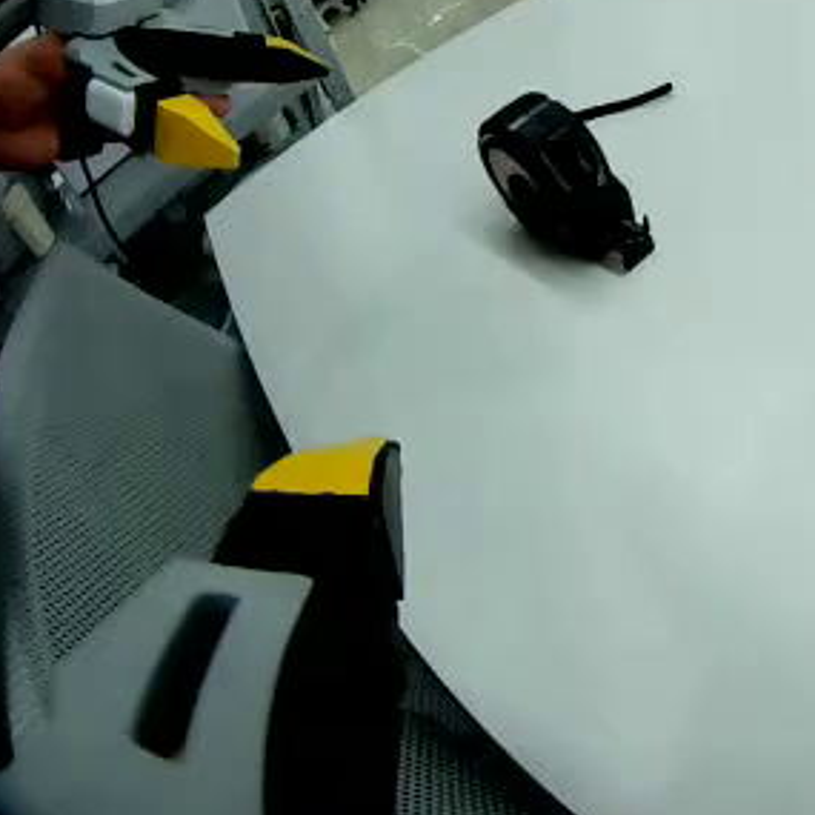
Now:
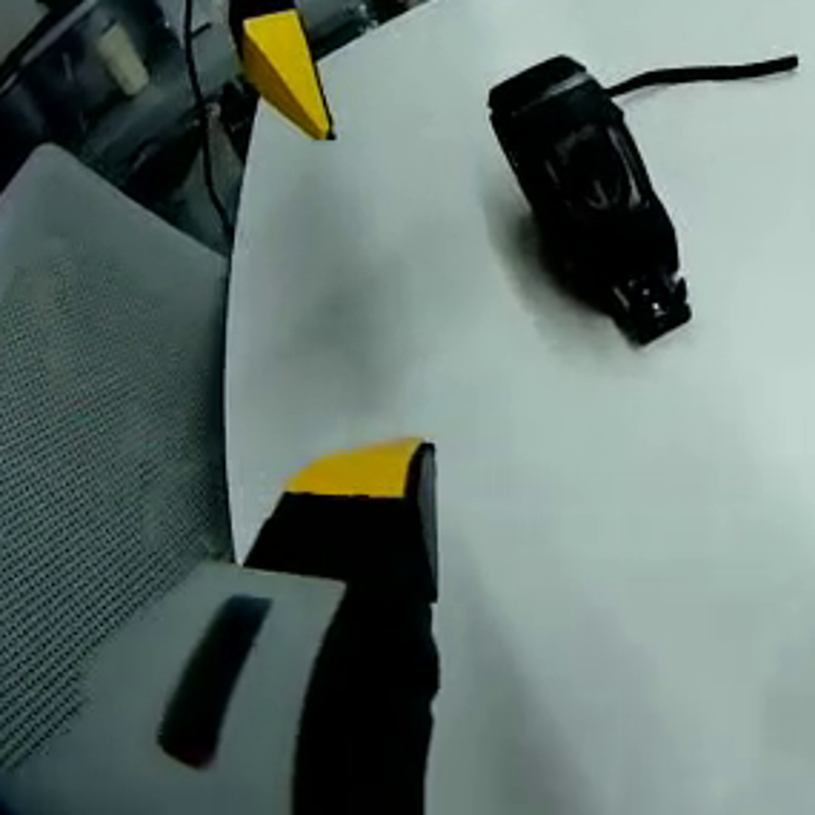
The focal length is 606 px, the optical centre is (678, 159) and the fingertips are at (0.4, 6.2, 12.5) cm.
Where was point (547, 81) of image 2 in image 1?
[525, 107]
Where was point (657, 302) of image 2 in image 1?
[631, 238]
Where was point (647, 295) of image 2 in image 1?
[623, 238]
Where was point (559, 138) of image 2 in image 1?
[545, 137]
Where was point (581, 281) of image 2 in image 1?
[573, 240]
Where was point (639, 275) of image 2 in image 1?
[612, 230]
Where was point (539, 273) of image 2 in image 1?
[530, 255]
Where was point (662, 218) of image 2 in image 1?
[622, 191]
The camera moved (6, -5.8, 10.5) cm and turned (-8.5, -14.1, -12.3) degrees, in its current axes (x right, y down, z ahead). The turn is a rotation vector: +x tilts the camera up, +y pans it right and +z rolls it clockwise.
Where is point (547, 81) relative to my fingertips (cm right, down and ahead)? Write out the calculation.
In image 1: (525, 107)
Lens distortion: small
Without the rotation = (525, 107) rotated by (8.5, 14.1, 12.3) degrees = (699, 2)
Disparity in x = 699 - 547 = 152 px
Pixels from centre = 699 - 678 = 21 px
Depth = (focal length * move right - pixels from centre * move ahead) / disparity = (606 * 6 - 21 * 10.5) / 152 = (3636 - 220.5) / 152 = 3415.5 / 152 = 22.5 cm
Right of the camera = (x - centre x) * depth / focal length = (547 - 678) * 22.5 / 606 = -4.9 cm
Down from the camera = (y - centre y) * depth / focal length = (81 - 159) * 22.5 / 606 = -2.9 cm
From the fingertips = (right, down, depth) - fingertips = (-4.9, -2.9, 22.5) - (0.4, 6.2, 12.5) = (-5.3, -9.1, 10.0) cm
Is that point where the fingertips would close? no
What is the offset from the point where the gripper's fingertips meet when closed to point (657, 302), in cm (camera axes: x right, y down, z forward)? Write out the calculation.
In image 1: (631, 238)
Lens distortion: small
Without the rotation = (631, 238) rotated by (8.5, 14.1, 12.3) degrees = (774, 152)
Disparity in y = 152 - 302 = -150 px
Pixels from centre = 152 - 159 = -7 px
Depth = (focal length * move down - pixels from centre * move ahead) / disparity = (606 * (-5.8) - (-7) * 10.5) / (-150) = (-3514.8 - (-73.5)) / (-150) = -3441.3 / (-150) = 22.9 cm
Right of the camera = (x - centre x) * depth / focal length = (657 - 678) * 22.9 / 606 = -0.8 cm
Down from the camera = (y - centre y) * depth / focal length = (302 - 159) * 22.9 / 606 = 5.4 cm
From the fingertips = (right, down, depth) - fingertips = (-0.8, 5.4, 22.9) - (0.4, 6.2, 12.5) = (-1.2, -0.8, 10.4) cm
Is that point where the fingertips would close? no
